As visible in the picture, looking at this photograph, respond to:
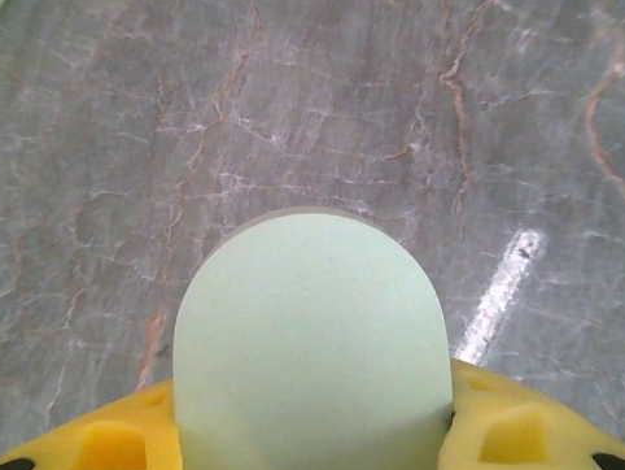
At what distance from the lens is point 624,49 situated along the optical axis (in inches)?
9.10

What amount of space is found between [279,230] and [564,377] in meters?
0.185

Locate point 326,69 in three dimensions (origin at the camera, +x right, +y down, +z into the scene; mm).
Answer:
(6, -71, 215)

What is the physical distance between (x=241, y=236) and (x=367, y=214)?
5.63 inches

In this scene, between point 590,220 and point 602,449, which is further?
point 590,220

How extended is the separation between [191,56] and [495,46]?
135mm

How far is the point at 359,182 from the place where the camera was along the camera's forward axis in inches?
8.32

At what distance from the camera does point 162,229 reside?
20.1 cm

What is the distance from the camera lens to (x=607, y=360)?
0.702 feet

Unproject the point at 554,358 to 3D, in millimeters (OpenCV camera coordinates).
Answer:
(99, 50, 212)

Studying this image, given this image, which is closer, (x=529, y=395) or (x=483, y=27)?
(x=529, y=395)

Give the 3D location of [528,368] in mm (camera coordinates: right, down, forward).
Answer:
(87, 54, 210)

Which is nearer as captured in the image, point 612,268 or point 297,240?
point 297,240

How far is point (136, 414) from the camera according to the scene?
0.075 m

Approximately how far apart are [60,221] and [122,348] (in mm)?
55

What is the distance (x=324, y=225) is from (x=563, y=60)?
206mm

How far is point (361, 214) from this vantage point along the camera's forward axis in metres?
0.210

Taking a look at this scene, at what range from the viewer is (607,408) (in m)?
0.212

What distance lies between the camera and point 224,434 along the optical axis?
71 mm

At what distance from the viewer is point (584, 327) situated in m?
0.214

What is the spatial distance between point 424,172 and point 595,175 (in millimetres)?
77
